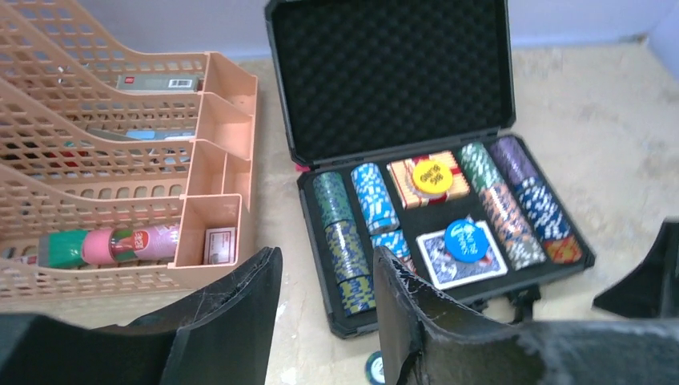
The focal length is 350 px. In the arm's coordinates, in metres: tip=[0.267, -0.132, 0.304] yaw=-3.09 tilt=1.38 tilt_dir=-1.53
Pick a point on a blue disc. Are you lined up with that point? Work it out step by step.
Blue disc: at (468, 244)
Where the gripper would land if lowered straight down: (324, 348)
Error right in the picture ≈ 0.159 m
Error up in the picture ≈ 0.099 m
Picture right, in the arm's axes = (cos(yaw), sin(yaw)) = (cos(-3.09), sin(-3.09)) = (-0.999, -0.052)
Picture up, in the arm's axes = (-sin(yaw), cos(yaw)) = (0.052, -0.999)
Move = error right * picture right + error up * picture up = 0.159 * (-0.999, -0.052) + 0.099 * (0.052, -0.999) = (-0.154, -0.107) m
Target = tip + move = (0.267, -0.132) + (-0.154, -0.107) = (0.113, -0.239) m
Distance to move = sqrt((-0.154)^2 + (-0.107)^2) = 0.188 m
Lined up (within 0.02 m)? 0.188 >= 0.02, so no
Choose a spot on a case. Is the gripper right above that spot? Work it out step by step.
Case: at (395, 67)
Where the gripper would land if lowered straight down: (324, 348)
Error right in the picture ≈ 0.088 m
Error up in the picture ≈ 0.341 m
Picture right, in the arm's axes = (cos(yaw), sin(yaw)) = (cos(-3.09), sin(-3.09)) = (-0.999, -0.052)
Picture up, in the arm's axes = (-sin(yaw), cos(yaw)) = (0.052, -0.999)
Move = error right * picture right + error up * picture up = 0.088 * (-0.999, -0.052) + 0.341 * (0.052, -0.999) = (-0.070, -0.345) m
Target = tip + move = (0.267, -0.132) + (-0.070, -0.345) = (0.197, -0.477) m
Distance to move = sqrt((-0.070)^2 + (-0.345)^2) = 0.352 m
Lined up (within 0.02 m)? 0.352 >= 0.02, so no
